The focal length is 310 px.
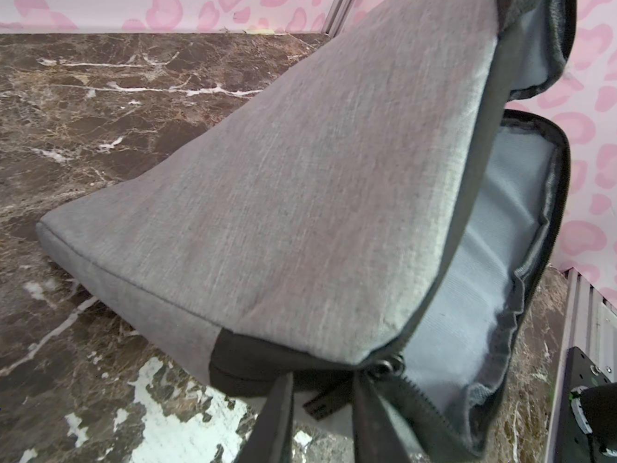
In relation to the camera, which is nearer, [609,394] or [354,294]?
[354,294]

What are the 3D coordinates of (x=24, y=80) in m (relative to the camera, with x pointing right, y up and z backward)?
(-0.292, 0.147, -0.328)

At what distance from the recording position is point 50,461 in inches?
8.03

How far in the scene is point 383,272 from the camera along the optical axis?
0.089m

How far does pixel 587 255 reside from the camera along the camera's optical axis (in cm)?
59.5

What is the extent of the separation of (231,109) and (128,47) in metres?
0.149

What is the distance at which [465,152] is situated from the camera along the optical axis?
9.2cm

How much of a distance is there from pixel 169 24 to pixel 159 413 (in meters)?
0.518

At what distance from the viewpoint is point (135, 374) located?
0.242 m

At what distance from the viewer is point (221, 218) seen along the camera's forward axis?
6.11 inches

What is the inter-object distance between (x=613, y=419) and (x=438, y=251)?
45.3cm

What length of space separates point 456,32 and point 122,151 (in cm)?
33.3

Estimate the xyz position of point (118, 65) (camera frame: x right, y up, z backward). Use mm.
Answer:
(-235, 195, -390)

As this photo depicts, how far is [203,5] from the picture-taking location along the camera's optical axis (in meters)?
0.507

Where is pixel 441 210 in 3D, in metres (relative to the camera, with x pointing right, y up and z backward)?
(0.039, 0.006, -0.089)

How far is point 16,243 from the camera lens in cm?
25.3

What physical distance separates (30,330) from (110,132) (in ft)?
0.643

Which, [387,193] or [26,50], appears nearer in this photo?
[387,193]

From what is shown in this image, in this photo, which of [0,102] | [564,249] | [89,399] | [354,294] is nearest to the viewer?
[354,294]

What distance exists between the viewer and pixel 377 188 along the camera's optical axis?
0.103 meters

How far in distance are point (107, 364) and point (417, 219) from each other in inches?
9.78

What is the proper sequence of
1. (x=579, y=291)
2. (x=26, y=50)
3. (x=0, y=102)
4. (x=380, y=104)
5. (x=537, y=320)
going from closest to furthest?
(x=380, y=104)
(x=0, y=102)
(x=26, y=50)
(x=537, y=320)
(x=579, y=291)

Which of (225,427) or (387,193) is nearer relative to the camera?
(387,193)
